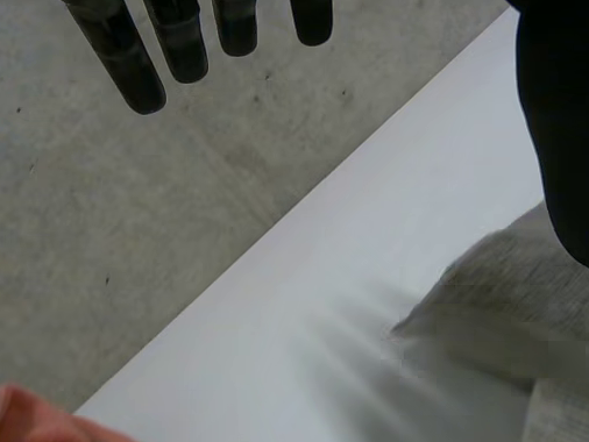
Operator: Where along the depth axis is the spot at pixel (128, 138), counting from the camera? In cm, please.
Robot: about 60.1 cm
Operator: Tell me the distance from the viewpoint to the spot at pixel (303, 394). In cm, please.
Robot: about 34.3 cm
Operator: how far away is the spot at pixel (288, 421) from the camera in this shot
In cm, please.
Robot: about 33.3 cm
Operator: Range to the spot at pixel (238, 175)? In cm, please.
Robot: about 65.4 cm
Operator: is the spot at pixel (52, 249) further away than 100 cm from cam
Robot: no
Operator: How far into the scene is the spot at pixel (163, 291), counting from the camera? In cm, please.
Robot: about 64.3 cm
